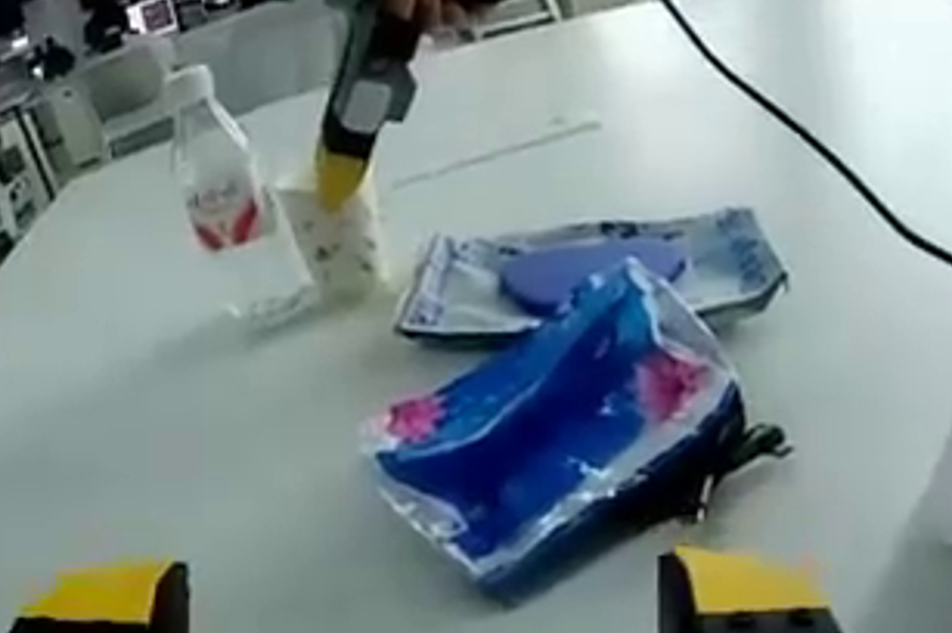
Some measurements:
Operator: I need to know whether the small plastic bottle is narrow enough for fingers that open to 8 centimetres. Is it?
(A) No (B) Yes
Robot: (B) Yes
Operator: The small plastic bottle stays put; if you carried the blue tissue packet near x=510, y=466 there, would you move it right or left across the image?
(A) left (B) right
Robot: (A) left
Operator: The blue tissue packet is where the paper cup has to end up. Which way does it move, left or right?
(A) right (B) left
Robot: (A) right
